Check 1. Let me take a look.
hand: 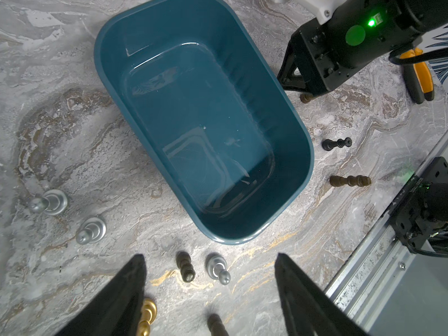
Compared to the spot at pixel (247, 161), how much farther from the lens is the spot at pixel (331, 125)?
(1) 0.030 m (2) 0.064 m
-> (2) 0.064 m
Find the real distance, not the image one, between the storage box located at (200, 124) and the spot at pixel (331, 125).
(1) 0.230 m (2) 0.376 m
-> (1) 0.230 m
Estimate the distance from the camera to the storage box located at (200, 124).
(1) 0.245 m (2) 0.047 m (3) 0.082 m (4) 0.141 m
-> (1) 0.245 m
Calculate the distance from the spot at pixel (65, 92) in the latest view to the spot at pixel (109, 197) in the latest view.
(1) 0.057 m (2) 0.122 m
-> (2) 0.122 m
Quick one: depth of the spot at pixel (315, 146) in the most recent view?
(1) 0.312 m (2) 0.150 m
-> (1) 0.312 m
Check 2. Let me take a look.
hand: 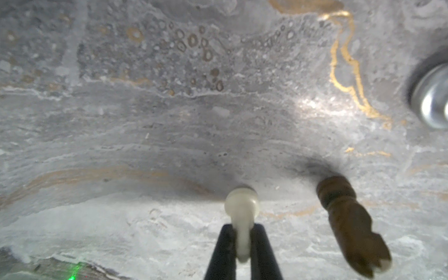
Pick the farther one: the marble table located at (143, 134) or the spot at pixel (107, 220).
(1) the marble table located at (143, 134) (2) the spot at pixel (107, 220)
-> (2) the spot at pixel (107, 220)
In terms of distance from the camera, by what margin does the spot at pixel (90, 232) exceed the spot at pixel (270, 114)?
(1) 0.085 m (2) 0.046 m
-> (2) 0.046 m
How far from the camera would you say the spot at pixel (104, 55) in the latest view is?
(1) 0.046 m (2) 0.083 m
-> (2) 0.083 m
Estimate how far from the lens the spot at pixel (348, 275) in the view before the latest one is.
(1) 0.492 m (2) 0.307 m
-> (2) 0.307 m
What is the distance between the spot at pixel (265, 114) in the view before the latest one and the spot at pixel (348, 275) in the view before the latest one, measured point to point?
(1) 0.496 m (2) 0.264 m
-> (2) 0.264 m
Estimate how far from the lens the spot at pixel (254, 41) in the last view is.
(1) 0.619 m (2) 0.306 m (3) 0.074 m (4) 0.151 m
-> (3) 0.074 m
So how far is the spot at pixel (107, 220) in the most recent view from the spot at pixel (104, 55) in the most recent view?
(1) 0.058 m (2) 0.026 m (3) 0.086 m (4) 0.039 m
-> (3) 0.086 m
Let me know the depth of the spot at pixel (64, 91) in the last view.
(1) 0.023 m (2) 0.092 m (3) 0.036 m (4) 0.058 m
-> (2) 0.092 m
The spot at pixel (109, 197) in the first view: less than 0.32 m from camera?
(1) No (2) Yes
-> (2) Yes
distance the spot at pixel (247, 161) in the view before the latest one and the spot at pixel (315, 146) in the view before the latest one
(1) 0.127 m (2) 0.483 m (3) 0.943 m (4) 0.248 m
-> (1) 0.127 m
